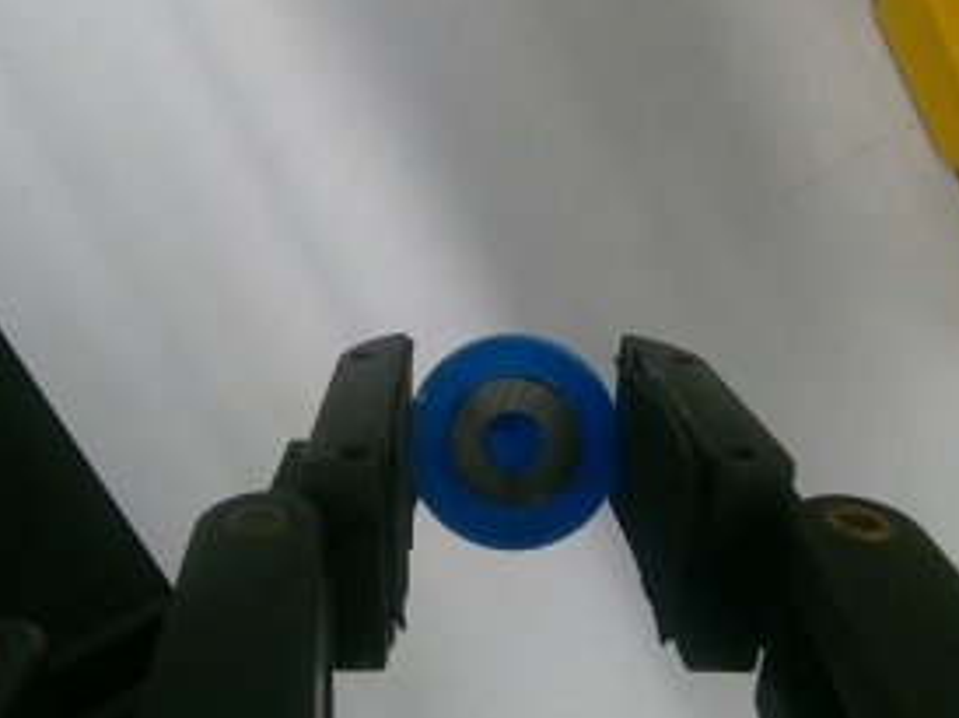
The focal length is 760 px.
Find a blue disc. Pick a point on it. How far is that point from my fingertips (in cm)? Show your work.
Where the fingertips would meet: at (513, 425), depth ≈ 11.2 cm
Blue disc: at (509, 527), depth ≈ 8.9 cm
Ahead = object depth - fingertip depth = 8.9 - 11.2 = -2.3 cm
Right of the fingertips ≈ -0.2 cm
Down from the fingertips ≈ 1.0 cm
Straight-line distance = sqrt(ahead^2 + right^2 + down^2) = sqrt((-2.3)^2 + (-0.2)^2 + 1.0^2) = 2.5 cm
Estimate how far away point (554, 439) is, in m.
0.09
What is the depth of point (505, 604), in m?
0.25
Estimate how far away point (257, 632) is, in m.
0.06
